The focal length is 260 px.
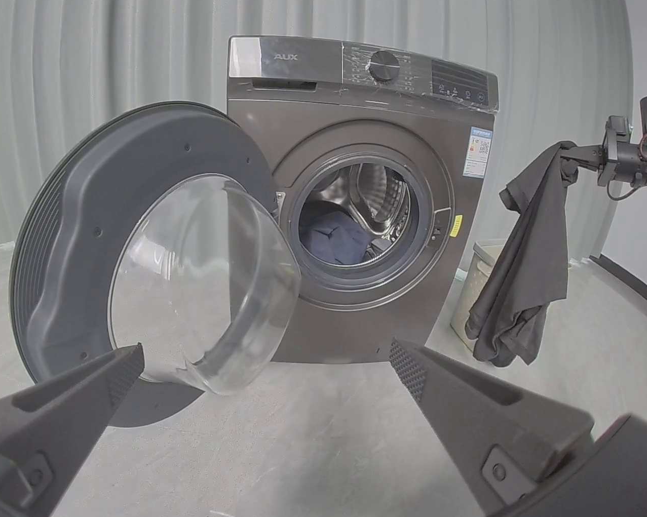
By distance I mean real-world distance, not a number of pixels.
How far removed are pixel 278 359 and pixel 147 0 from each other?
1356mm

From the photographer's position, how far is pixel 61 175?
13.1 centimetres

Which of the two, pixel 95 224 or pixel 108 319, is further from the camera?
pixel 108 319

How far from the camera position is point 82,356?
173 millimetres

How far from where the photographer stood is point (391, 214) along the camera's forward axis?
93.4cm

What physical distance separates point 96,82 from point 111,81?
0.062m

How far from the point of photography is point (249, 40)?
14.19 inches

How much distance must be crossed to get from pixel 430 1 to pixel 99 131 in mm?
1281

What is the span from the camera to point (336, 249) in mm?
832

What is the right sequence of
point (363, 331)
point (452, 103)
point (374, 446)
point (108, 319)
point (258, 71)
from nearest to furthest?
1. point (108, 319)
2. point (258, 71)
3. point (452, 103)
4. point (374, 446)
5. point (363, 331)

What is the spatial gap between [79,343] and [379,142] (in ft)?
1.865

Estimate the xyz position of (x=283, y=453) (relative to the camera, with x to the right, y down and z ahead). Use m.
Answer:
(-0.071, 0.466, 0.558)

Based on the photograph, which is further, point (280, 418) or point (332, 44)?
point (280, 418)

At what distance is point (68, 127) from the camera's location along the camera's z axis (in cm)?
66.3

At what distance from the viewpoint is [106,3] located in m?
0.465

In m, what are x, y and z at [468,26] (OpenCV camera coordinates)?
(0.689, -0.930, 0.818)

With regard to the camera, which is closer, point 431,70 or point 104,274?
point 104,274

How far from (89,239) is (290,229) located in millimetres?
431

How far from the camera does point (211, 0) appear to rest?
1.985 feet

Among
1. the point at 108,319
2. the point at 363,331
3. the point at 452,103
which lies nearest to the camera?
the point at 108,319

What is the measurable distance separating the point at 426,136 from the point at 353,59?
216 millimetres

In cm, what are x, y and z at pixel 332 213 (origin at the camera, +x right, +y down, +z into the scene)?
(2.9, -14.0, 83.1)

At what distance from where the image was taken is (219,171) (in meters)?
0.295
